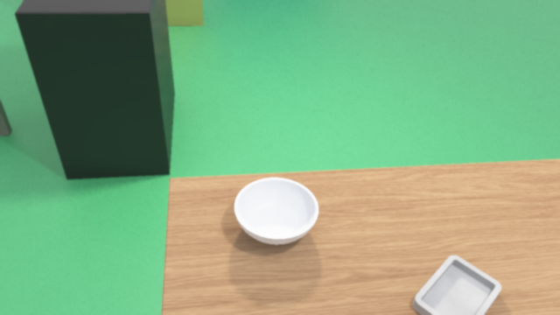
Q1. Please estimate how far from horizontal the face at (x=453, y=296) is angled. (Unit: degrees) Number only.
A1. 0

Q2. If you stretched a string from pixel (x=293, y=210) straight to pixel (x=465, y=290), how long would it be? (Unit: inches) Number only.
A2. 10.7

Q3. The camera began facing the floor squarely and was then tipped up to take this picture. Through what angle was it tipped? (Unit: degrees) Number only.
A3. 50

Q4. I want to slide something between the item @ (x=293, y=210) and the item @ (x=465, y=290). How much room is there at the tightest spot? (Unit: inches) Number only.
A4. 6.6

